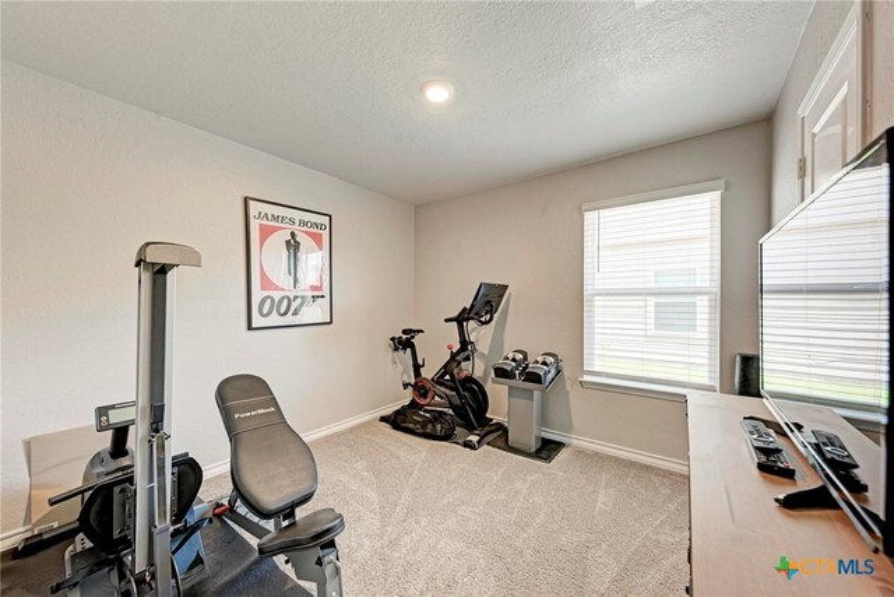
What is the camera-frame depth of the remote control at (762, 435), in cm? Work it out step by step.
Edges: (742, 419), (782, 450)
Real span across the line of sight ≈ 19.5 cm
Span in pixels = sqrt((782 - 742)^2 + (450 - 419)^2) = 51 px
Focal length ≈ 340 px
Distance from the camera = focal length * real span / span in pixels = 340 * 19.5 / 51 = 130.0 cm
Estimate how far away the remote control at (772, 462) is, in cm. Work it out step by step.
Edges: (755, 461), (795, 470)
Real span across the line of sight ≈ 13.4 cm
Span in pixels = sqrt((795 - 755)^2 + (470 - 461)^2) = 41 px
Distance from the camera = focal length * real span / span in pixels = 340 * 13.4 / 41 = 111.1 cm
